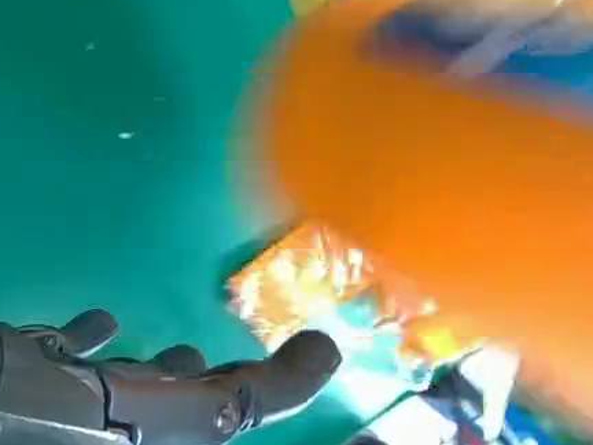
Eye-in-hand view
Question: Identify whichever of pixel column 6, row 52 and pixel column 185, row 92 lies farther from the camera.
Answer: Pixel column 185, row 92

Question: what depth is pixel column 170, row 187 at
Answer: 13.1 in

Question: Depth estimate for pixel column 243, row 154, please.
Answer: 13.8 in

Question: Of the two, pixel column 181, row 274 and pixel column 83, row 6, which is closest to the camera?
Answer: Pixel column 83, row 6

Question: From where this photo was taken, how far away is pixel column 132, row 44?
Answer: 10.3 in

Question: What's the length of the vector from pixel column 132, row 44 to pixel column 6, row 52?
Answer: 2.2 in

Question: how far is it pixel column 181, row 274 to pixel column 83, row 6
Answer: 7.8 in

